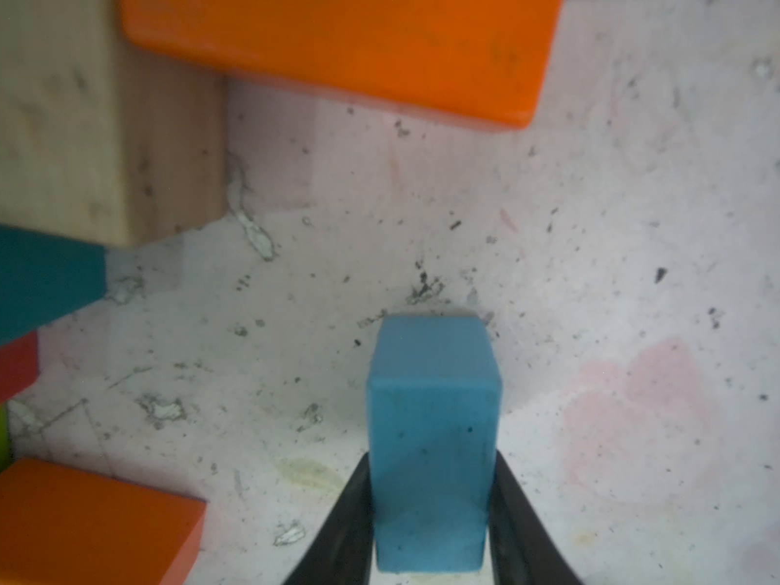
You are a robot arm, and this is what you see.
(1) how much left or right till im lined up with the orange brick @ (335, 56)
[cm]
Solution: 1.4 cm left
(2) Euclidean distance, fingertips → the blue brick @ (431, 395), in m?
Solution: 0.040 m
